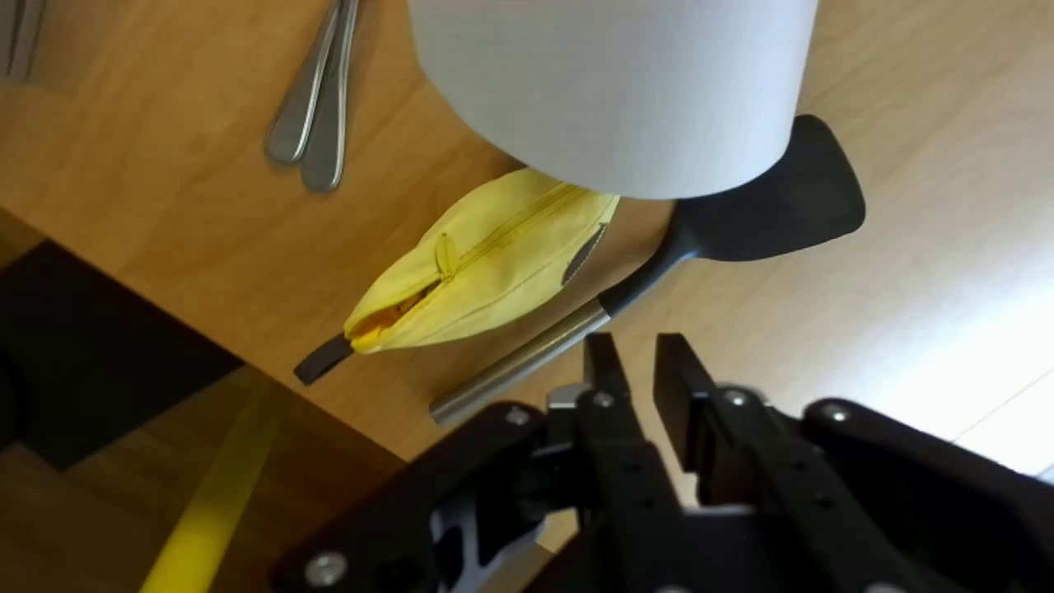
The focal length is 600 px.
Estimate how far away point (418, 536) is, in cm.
8.9
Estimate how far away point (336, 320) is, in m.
0.44
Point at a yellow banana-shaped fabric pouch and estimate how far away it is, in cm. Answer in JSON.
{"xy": [486, 263], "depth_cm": 37.6}
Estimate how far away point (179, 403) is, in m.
1.32
